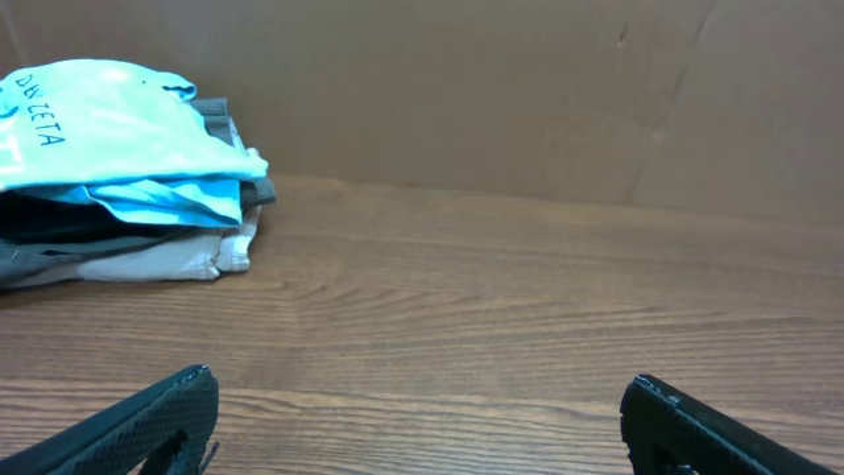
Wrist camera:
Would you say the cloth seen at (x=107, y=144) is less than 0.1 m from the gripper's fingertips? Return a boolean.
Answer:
false
